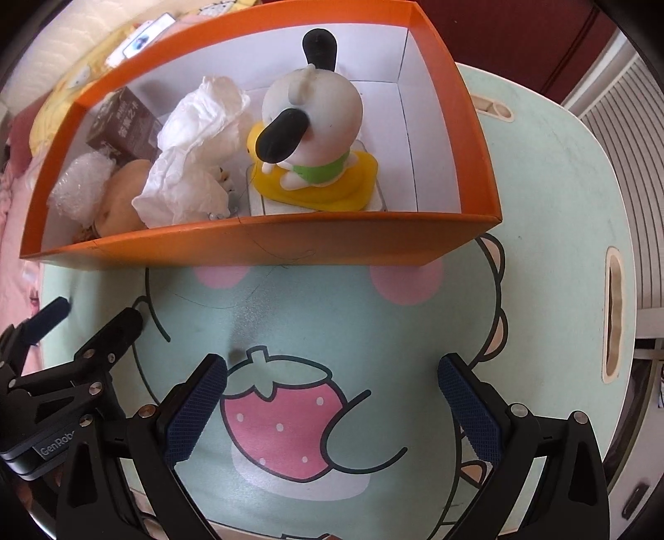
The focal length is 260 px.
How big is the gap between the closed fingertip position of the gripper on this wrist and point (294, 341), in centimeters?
2.1

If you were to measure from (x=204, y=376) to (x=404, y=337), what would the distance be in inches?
3.72

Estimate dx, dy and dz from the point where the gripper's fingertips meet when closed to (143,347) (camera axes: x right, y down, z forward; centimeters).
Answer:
(-12.4, 0.6, 0.1)

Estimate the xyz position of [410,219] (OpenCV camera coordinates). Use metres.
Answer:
(0.020, -0.016, 0.061)

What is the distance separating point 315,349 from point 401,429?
65mm

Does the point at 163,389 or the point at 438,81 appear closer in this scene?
the point at 438,81

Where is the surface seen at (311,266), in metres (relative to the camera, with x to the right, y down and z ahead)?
(-0.010, -0.008, 0.128)

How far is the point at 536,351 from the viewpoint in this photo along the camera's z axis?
0.387 ft

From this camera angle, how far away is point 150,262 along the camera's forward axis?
0.372ft

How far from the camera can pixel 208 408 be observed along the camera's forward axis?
0.088 m

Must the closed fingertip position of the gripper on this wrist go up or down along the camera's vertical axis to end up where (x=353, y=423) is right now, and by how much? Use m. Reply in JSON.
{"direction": "down", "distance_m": 0.038}

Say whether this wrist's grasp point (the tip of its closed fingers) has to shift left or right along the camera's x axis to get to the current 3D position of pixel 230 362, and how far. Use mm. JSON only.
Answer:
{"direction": "left", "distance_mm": 56}

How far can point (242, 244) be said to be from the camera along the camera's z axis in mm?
86

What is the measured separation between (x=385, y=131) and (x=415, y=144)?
0.021 metres

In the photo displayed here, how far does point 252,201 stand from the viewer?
0.114m

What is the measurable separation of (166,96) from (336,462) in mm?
267

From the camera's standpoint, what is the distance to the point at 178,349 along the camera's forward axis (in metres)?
0.128

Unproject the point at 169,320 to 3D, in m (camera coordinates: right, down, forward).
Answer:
(-0.098, 0.022, 0.130)

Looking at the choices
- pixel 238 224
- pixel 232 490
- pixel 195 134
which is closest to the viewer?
pixel 238 224

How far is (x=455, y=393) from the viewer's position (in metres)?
0.090

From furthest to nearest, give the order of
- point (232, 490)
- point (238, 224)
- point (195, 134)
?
point (232, 490)
point (195, 134)
point (238, 224)

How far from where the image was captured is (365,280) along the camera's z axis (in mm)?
127

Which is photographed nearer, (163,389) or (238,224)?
(238,224)

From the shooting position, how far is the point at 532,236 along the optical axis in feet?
0.407

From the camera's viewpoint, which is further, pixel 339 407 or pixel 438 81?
pixel 339 407

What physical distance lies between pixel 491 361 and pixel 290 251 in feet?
0.400

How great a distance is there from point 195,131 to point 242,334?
105 mm
